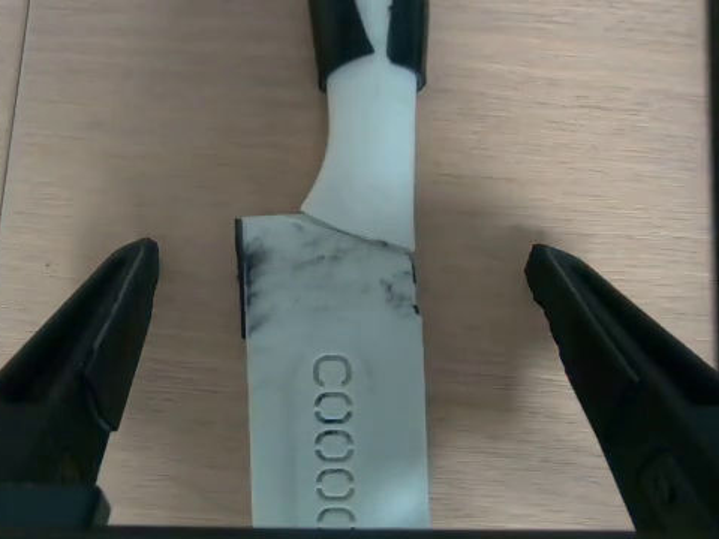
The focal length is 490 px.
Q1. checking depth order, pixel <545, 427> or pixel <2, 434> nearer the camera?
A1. The closer one is pixel <2, 434>.

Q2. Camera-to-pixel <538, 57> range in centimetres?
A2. 16.1 centimetres from the camera.

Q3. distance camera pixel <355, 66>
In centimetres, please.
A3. Somewhere near 14.2 centimetres.

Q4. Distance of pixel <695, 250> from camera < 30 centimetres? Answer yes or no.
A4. yes

